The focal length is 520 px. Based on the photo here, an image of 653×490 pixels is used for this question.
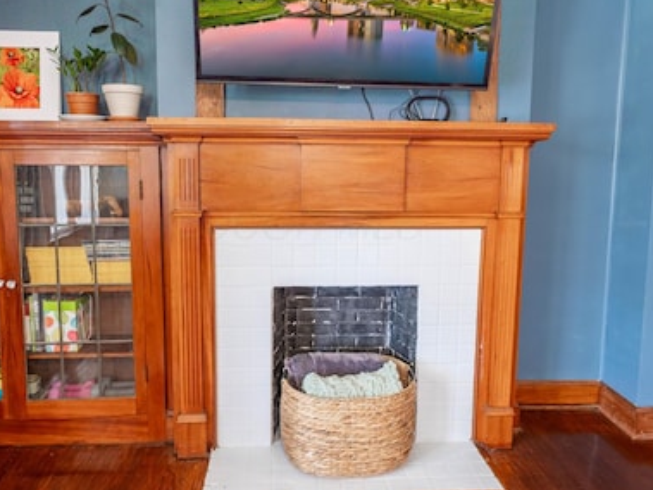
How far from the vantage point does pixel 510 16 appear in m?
2.19

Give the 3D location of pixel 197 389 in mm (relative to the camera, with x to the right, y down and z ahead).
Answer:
(-528, 583, 2136)

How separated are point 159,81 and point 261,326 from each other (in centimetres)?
110

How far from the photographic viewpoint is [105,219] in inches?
85.1

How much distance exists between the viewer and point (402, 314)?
2390 mm

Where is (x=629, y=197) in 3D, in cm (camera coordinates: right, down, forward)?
(139, -22, 243)

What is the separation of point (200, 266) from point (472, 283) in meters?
1.13

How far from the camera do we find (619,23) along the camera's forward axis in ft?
8.00

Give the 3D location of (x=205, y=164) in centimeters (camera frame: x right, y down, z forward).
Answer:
(-47, -31, 199)

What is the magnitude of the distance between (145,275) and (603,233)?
7.06 feet

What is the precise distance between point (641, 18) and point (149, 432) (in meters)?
2.84

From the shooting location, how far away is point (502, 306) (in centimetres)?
221

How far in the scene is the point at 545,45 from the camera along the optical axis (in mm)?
2421

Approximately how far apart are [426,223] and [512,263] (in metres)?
0.40

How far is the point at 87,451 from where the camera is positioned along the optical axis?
7.23 ft

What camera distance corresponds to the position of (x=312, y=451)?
6.56 feet

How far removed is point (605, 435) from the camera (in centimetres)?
243

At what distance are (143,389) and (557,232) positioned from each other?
2039 millimetres
